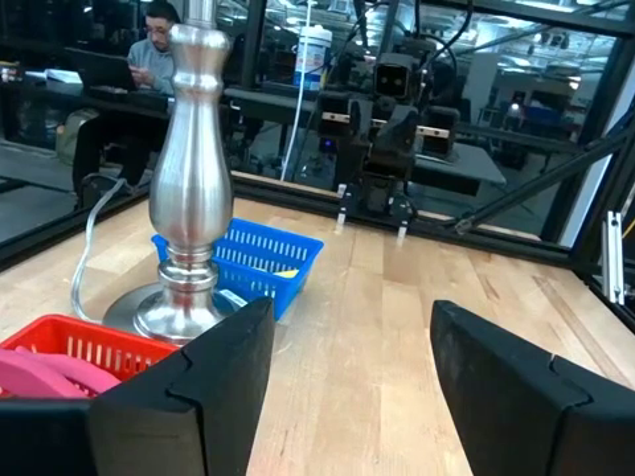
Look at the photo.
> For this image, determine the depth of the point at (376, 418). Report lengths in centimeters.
roughly 32.8 cm
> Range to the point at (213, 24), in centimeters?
roughly 26.6 cm
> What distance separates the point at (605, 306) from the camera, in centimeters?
roughly 63.2 cm
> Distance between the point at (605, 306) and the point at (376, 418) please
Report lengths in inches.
roughly 19.2 in
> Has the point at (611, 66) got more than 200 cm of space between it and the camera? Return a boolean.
true
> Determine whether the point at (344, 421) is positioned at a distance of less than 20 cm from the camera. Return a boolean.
false
